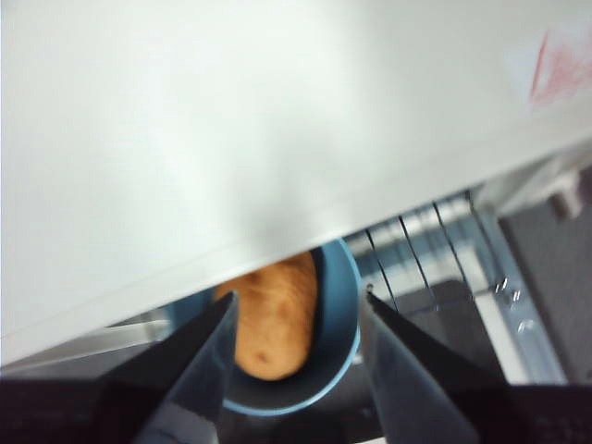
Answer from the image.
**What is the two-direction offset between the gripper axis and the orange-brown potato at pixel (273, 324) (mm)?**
It needs 17 mm to the left and 69 mm down.

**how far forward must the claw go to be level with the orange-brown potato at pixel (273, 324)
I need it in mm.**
About 85 mm.

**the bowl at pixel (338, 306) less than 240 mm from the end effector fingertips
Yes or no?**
Yes.

